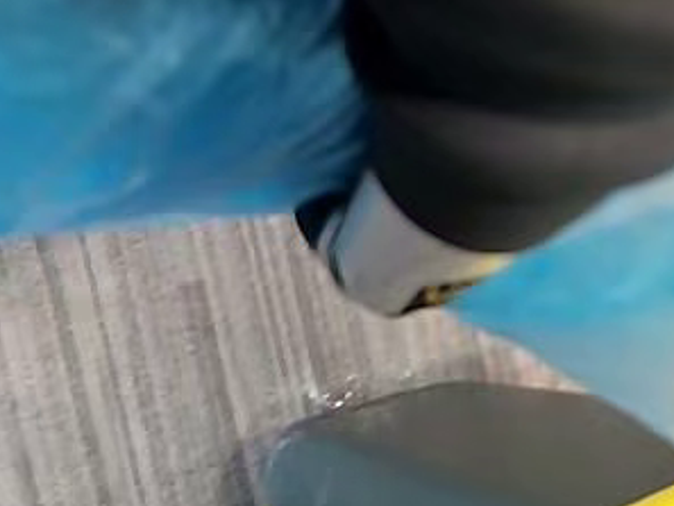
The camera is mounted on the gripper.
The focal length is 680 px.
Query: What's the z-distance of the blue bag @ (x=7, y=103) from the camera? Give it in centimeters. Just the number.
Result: 7.8
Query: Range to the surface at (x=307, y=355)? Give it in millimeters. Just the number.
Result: 681
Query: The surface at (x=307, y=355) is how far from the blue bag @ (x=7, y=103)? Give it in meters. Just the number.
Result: 0.615
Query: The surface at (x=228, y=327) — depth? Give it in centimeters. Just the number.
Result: 63.8
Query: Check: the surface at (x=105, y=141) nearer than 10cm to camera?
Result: yes
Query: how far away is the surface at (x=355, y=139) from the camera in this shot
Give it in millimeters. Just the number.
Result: 93
